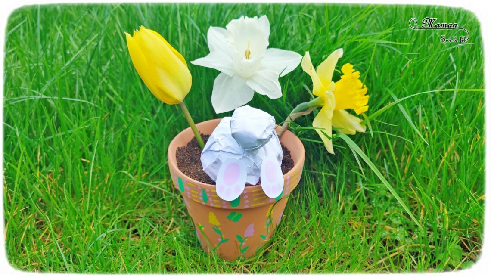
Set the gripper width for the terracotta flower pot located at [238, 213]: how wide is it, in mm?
123
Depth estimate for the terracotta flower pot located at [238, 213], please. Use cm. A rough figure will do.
56
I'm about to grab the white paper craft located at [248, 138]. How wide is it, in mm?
70
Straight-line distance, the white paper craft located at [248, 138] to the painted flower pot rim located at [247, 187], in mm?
46
